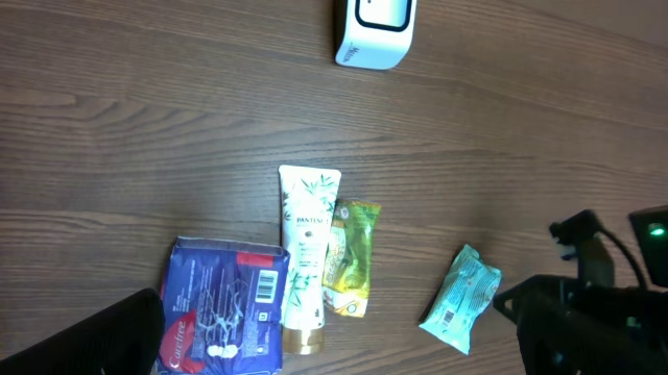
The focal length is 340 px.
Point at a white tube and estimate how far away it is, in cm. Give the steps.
Position in the image: (309, 183)
Opposite edges: (309, 168), (309, 353)
Size in the image = 353 - 168 = 185 px
Physical size: about 21.3 cm
Distance = focal length * physical size / size in the image = 340 * 21.3 / 185 = 39.1 cm
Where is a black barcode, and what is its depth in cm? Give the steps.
Position in the image: (267, 279)
Opposite edges: (264, 302), (269, 269)
Size in the image = sqrt((269 - 264)^2 + (302 - 269)^2) = 33 px
Physical size: about 3.4 cm
Distance = focal length * physical size / size in the image = 340 * 3.4 / 33 = 35.0 cm
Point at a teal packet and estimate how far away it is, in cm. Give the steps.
Position in the image: (470, 286)
Opposite edges: (443, 341), (484, 264)
Size in the image = sqrt((484 - 443)^2 + (341 - 264)^2) = 87 px
Physical size: about 11.8 cm
Distance = focal length * physical size / size in the image = 340 * 11.8 / 87 = 46.1 cm
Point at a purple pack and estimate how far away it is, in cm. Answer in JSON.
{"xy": [223, 285], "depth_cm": 33.5}
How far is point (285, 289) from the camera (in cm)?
37.2
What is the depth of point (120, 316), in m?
0.078
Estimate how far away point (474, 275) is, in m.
0.468
